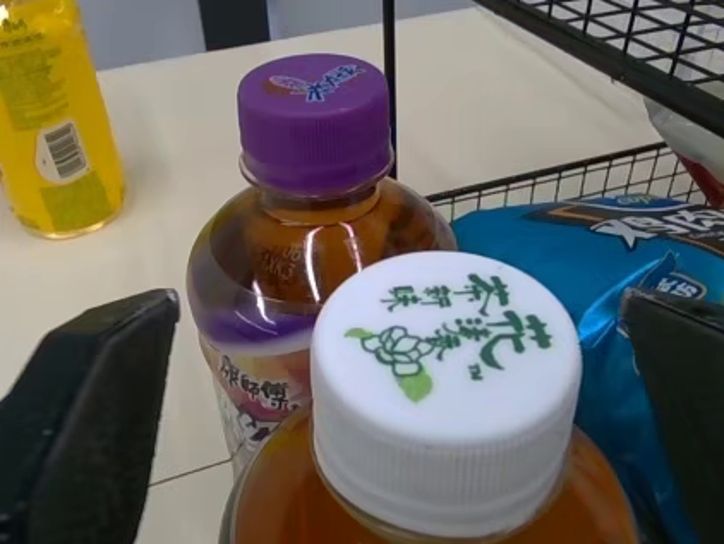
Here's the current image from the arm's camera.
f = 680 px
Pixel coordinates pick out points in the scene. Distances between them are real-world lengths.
What is the Euclidean distance between point x=345, y=373 and point x=261, y=179? Roughly is fine. Tell me briefly. Answer: approx 7cm
For this image, is the camera closer to point x=261, y=179 or not, when compared with point x=510, y=388? (Y/N) Answer: N.
Give the 3D distance separating the purple cap @ x=311, y=177 and point x=510, y=388. Roughly is fine. Tell me briefly. Answer: Looks like 7cm.
Which is nearer in depth, the purple cap @ x=311, y=177 or point x=345, y=373? Answer in a sentence. Answer: Point x=345, y=373 is nearer.
Compute the depth of point x=321, y=126 in camera coordinates. Roughly is fine. Tell me briefly. Answer: About 12cm from the camera.
which is nearer, point x=522, y=177 or point x=199, y=2
Answer in a sentence. Answer: Point x=522, y=177 sits closer.
